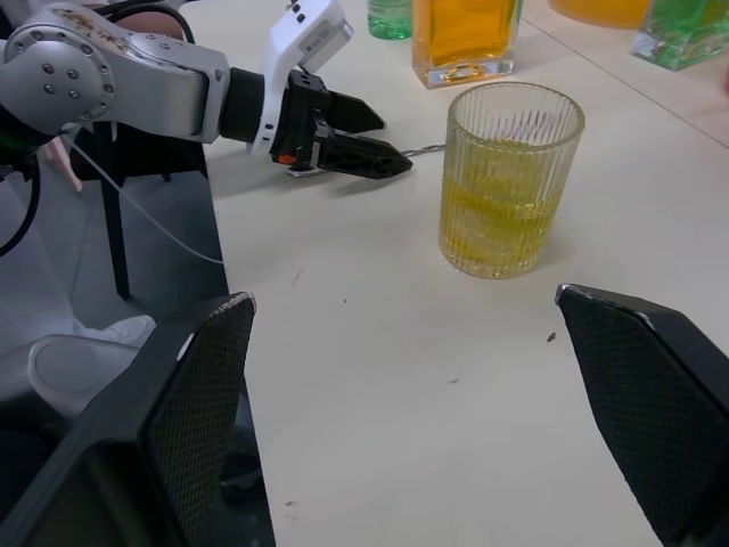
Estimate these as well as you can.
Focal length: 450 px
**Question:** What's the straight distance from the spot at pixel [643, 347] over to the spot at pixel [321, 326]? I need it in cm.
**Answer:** ~20.3 cm

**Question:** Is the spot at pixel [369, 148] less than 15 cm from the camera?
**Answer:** no

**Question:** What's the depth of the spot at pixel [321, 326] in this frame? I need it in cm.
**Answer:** ~26.2 cm

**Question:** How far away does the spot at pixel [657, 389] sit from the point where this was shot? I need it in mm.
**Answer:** ~70 mm

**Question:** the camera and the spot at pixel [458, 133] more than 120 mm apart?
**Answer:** yes

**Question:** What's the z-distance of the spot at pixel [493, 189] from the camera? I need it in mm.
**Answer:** ~242 mm

